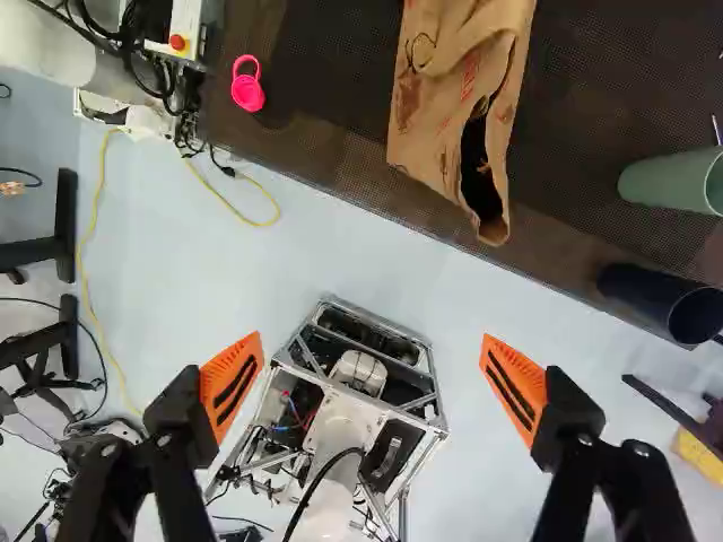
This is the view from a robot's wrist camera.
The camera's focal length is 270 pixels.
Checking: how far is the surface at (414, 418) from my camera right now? 0.780 meters
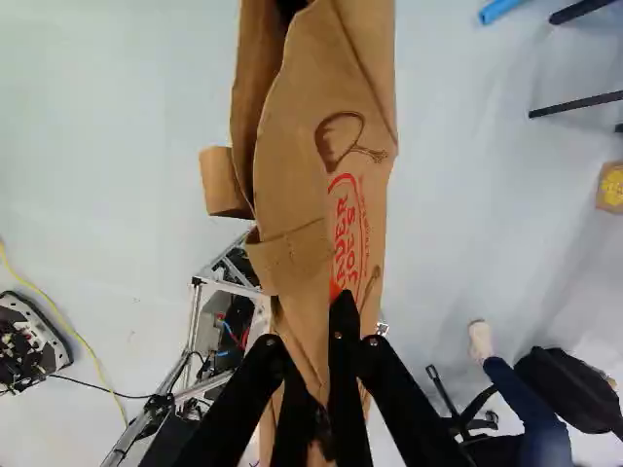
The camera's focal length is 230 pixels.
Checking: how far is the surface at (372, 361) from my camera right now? 0.117 meters
